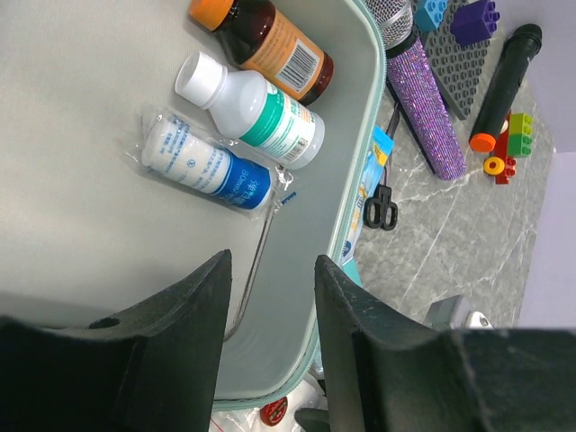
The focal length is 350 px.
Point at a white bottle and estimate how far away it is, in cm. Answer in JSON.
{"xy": [253, 112], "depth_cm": 21.6}
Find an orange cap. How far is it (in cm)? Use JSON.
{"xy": [209, 13], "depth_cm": 20.8}
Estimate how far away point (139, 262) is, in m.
0.22
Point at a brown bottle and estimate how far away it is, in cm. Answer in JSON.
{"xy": [263, 42], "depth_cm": 21.9}
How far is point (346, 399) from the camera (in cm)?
7.1
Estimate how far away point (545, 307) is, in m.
0.72
